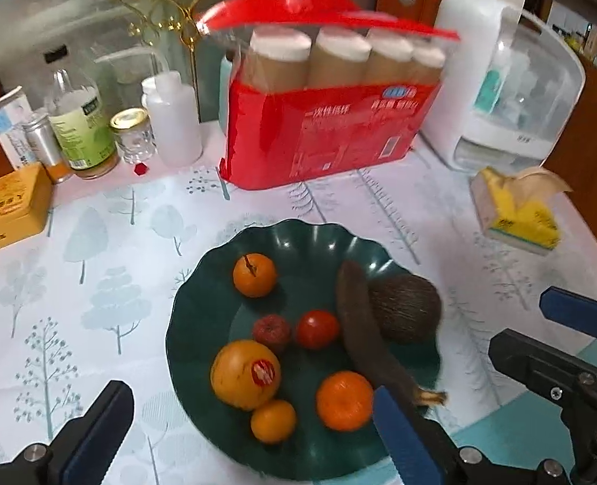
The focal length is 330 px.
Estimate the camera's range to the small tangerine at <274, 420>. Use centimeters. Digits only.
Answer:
20.9
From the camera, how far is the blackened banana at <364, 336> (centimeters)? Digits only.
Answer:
25.9
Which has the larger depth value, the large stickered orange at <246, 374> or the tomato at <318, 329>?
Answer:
tomato
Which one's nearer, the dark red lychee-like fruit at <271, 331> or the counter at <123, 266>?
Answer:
dark red lychee-like fruit
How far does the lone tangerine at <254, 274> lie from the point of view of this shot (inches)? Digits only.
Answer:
11.0
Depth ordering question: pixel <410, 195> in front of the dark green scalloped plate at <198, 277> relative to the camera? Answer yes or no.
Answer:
no
